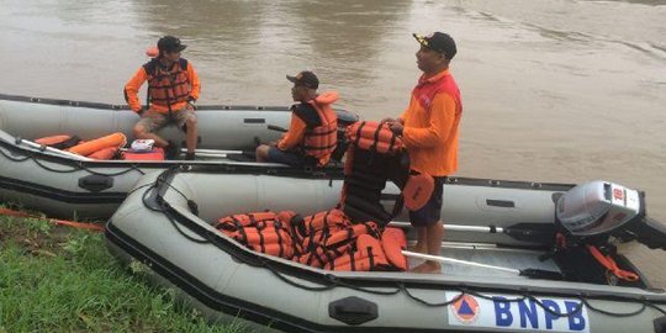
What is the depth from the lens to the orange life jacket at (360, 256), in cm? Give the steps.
Opposite edges: (333, 268), (386, 254)
Actual size across the line of sight ≈ 30.0 cm
Size in the image = sqrt((386 - 333)^2 + (268 - 254)^2) = 55 px
Focal length ≈ 630 px
Depth = focal length * actual size / size in the image = 630 * 30.0 / 55 = 343.6 cm
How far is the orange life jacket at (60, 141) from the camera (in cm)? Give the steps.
Opposite edges: (34, 141), (81, 141)
Actual size across the line of sight ≈ 36.0 cm
Size in the image = 81 - 34 = 47 px
Depth = focal length * actual size / size in the image = 630 * 36.0 / 47 = 482.6 cm
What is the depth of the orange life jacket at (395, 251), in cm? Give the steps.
Opposite edges: (394, 227), (396, 267)
Actual size across the line of sight ≈ 22.6 cm
Size in the image = sqrt((396 - 394)^2 + (267 - 227)^2) = 40 px
Depth = focal length * actual size / size in the image = 630 * 22.6 / 40 = 355.9 cm
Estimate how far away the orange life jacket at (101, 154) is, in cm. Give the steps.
Opposite edges: (87, 156), (117, 152)
Actual size across the line of sight ≈ 22.9 cm
Size in the image = sqrt((117 - 87)^2 + (156 - 152)^2) = 30 px
Depth = focal length * actual size / size in the image = 630 * 22.9 / 30 = 480.9 cm
